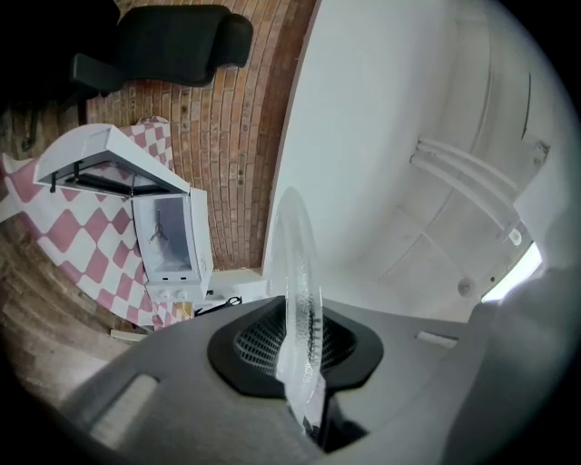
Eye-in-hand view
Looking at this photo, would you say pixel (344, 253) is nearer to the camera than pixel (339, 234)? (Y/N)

N.

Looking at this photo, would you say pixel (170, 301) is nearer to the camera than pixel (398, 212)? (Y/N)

Y.

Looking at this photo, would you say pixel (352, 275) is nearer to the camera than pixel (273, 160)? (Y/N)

N.

